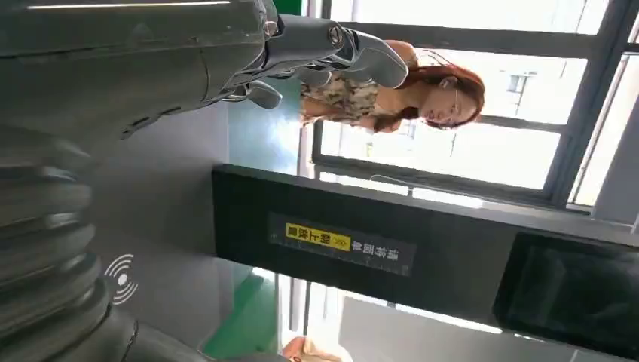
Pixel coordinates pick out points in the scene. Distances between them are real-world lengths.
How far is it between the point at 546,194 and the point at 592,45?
2.906 ft

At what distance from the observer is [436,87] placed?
1.038 metres

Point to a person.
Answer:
(392, 90)

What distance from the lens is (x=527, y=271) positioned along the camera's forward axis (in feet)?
1.174

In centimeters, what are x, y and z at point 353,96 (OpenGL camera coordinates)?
(9.9, 29.7, -111.7)

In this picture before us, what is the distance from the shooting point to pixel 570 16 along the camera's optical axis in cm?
179.6

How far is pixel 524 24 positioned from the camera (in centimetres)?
187.5

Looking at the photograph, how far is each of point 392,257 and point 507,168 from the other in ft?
6.643

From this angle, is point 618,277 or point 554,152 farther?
point 554,152

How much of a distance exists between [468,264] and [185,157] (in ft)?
1.194

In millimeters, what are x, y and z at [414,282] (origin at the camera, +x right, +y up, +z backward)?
(113, -126, -408)

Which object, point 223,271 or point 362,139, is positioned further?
point 362,139

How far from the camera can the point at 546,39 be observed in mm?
1855

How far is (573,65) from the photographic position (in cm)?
185.2

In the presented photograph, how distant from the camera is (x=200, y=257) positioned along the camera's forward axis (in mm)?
454

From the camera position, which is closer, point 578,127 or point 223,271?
point 223,271

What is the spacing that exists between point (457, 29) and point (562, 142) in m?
0.951

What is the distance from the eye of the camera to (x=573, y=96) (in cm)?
188.0
